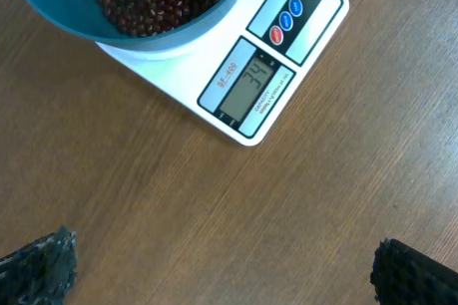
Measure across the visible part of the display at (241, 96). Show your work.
Real size: about 5.1 cm
Opposite edges: (229, 115), (264, 64)
Apparent size = sqrt((264 - 229)^2 + (115 - 64)^2) = 62 px
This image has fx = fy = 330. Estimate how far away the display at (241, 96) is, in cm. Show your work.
Depth = focal length * real size / apparent size = 330 * 5.1 / 62 = 27.1 cm
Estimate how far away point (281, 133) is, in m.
0.282
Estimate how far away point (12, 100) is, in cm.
30.4
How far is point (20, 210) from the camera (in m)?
0.295
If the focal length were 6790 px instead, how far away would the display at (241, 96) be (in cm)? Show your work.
Depth = focal length * real size / apparent size = 6790 * 5.1 / 62 = 558.5 cm
